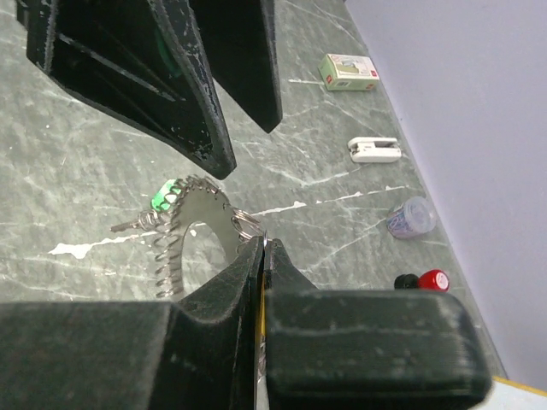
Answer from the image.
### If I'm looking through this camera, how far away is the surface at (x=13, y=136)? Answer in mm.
About 369 millimeters

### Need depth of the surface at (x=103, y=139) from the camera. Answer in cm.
About 41.1 centimeters

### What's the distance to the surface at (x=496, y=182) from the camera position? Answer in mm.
About 557 millimeters

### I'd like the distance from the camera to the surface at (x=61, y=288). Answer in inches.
About 13.4 inches

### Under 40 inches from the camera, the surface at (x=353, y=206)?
Yep

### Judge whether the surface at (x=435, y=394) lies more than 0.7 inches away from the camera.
Yep

